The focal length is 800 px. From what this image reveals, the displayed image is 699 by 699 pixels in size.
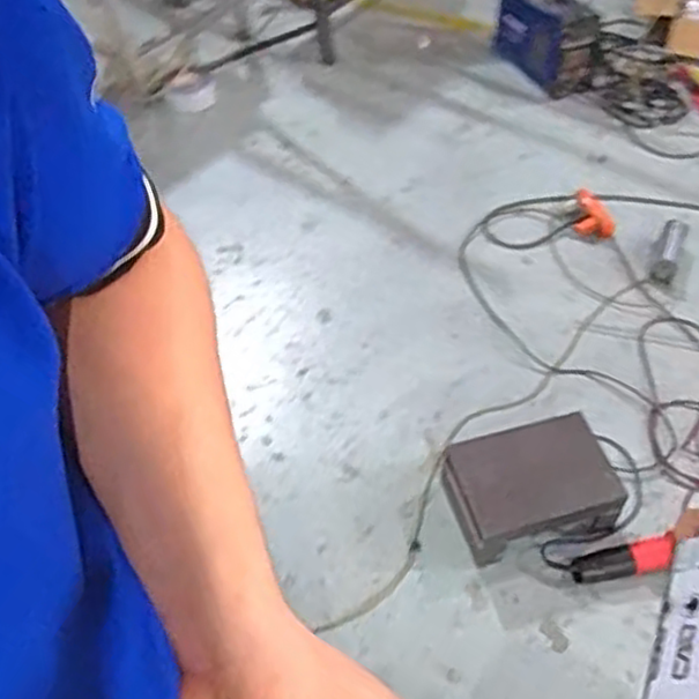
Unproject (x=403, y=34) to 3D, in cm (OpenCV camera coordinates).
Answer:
(18.6, -108.0, 274.4)

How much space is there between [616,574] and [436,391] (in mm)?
530

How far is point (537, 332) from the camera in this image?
185.6cm

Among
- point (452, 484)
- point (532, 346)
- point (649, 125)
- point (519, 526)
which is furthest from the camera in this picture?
point (649, 125)

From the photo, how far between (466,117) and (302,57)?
2.244 feet

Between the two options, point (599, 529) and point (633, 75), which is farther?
point (633, 75)

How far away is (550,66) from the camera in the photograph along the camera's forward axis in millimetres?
2489

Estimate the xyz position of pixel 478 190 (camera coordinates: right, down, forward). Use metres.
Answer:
(0.359, -0.443, 2.217)

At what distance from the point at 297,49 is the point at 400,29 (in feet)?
1.185

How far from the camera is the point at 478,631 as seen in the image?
141.1 cm

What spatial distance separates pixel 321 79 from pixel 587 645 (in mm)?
2017

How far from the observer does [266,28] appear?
2774 millimetres

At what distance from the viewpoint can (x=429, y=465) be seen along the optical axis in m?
1.623

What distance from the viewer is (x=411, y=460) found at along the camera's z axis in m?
1.647

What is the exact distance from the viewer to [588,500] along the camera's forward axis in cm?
141.9

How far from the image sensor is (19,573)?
31.4 cm

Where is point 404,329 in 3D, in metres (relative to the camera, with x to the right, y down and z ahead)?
(0.130, -0.046, 1.870)

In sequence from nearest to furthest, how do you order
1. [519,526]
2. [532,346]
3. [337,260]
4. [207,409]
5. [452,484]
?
1. [207,409]
2. [519,526]
3. [452,484]
4. [532,346]
5. [337,260]

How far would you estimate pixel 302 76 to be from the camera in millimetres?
2698

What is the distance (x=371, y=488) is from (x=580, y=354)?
22.73 inches

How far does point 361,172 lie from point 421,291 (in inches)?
20.08

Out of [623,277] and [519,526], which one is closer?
[519,526]

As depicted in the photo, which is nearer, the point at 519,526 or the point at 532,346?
the point at 519,526
